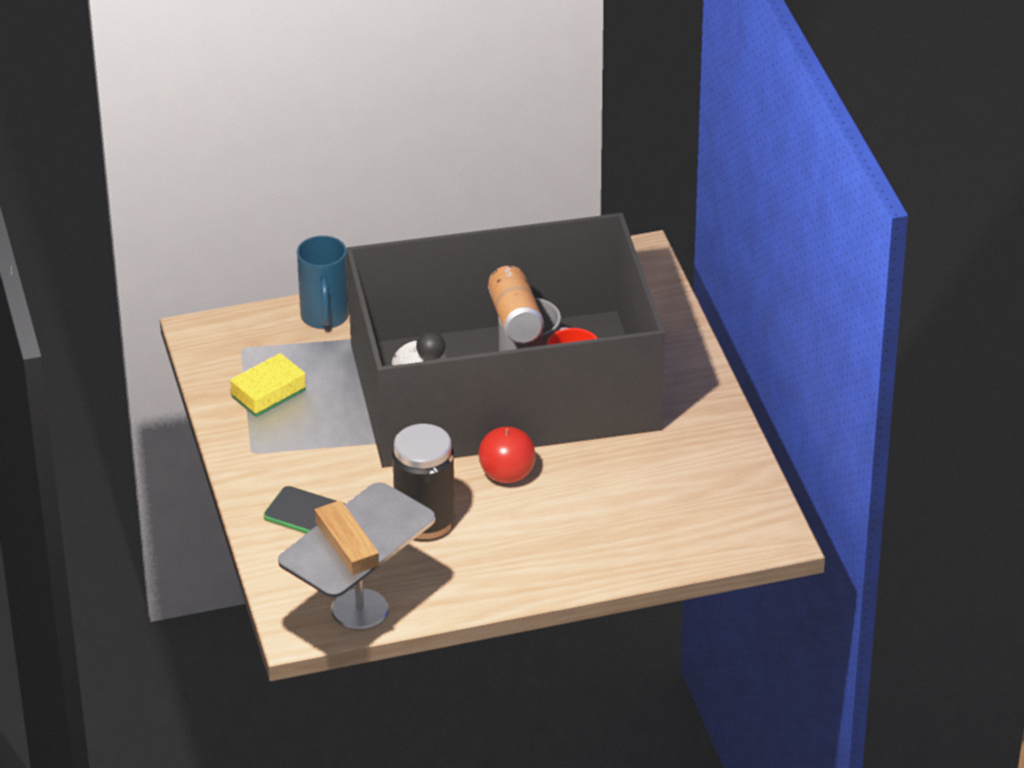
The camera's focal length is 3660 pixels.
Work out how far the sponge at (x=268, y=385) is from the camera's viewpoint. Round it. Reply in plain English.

491 cm, roughly.

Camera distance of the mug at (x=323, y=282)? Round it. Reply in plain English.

Roughly 498 cm.

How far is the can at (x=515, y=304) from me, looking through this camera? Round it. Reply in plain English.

About 482 cm.

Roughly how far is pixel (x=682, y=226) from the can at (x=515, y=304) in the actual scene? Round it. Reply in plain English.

That's roughly 191 cm.

